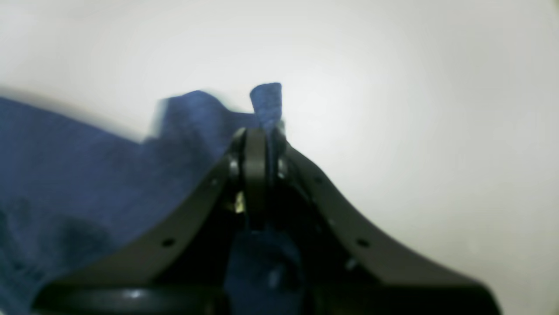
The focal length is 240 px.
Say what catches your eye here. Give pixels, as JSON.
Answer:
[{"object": "cloth", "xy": [267, 100]}]

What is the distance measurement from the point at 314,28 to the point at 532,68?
0.450 feet

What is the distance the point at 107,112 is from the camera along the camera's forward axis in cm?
16.6

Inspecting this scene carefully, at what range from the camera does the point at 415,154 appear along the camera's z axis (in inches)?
5.99

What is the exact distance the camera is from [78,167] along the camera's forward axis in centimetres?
15.6

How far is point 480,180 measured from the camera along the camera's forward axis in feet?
0.494

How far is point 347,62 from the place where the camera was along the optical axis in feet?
0.498

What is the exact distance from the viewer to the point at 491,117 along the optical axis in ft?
0.486

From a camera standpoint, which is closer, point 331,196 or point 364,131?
point 331,196

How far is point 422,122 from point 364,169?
4.6 centimetres

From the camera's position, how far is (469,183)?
151mm

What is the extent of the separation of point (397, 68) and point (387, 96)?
0.019m

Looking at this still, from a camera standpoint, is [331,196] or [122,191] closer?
[331,196]

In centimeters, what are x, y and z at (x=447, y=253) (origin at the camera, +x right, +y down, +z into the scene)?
(10.9, 6.2, 15.4)

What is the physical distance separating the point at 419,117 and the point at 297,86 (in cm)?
7.9

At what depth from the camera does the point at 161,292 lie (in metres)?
0.037

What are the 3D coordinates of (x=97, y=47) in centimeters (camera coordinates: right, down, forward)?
(-12.8, -7.7, 16.6)
